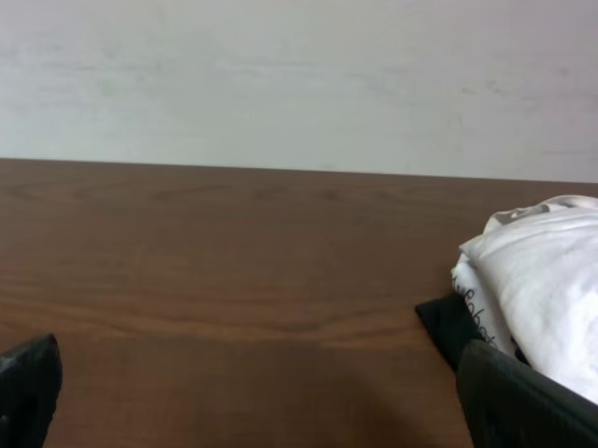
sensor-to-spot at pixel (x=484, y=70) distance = 0.554m.
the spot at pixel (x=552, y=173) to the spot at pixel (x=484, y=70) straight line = 0.200m.
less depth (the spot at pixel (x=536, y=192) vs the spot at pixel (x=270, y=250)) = The spot at pixel (x=270, y=250).
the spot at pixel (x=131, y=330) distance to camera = 0.313m.
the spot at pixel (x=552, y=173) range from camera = 0.634m.
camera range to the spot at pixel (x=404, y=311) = 0.363m.
